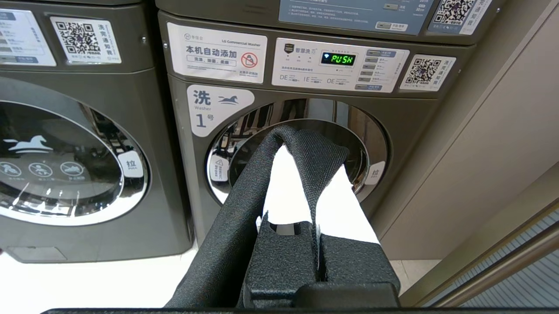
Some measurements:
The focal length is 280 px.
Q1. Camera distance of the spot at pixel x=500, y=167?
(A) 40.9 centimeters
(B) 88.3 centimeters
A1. (B)

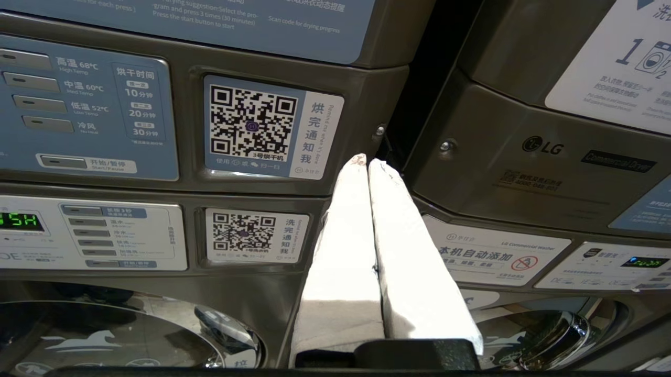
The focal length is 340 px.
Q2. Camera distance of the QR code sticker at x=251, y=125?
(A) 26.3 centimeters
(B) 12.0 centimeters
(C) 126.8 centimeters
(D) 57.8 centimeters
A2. (A)

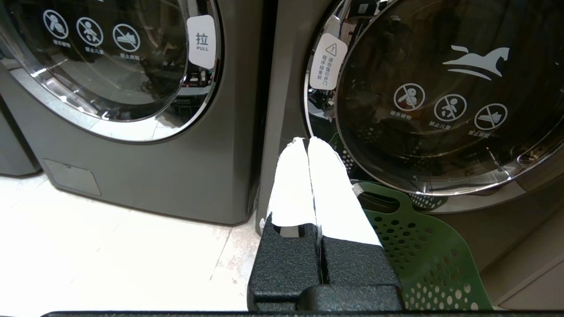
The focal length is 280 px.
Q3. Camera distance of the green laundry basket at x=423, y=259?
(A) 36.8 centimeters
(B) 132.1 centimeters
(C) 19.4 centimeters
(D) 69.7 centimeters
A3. (D)

